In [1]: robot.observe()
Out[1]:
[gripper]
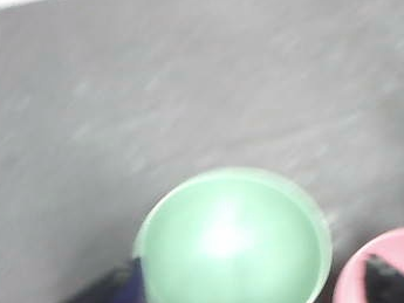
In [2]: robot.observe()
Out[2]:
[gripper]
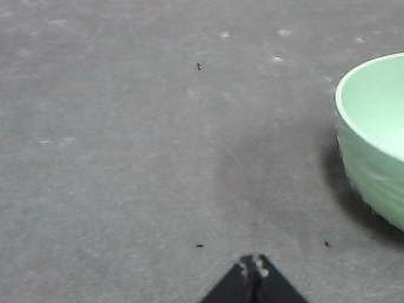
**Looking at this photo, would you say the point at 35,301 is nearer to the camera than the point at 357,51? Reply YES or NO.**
YES

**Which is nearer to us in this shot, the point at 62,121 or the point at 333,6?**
point at 62,121

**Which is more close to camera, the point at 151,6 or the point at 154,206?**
point at 154,206

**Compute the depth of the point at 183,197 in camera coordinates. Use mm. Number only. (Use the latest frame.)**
348

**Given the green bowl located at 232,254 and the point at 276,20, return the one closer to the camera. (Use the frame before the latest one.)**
green bowl located at 232,254

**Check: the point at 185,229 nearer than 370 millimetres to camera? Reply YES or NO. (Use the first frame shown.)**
NO

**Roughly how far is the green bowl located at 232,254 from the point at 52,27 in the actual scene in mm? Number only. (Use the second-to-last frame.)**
432

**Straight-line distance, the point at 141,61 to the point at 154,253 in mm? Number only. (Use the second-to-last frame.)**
326

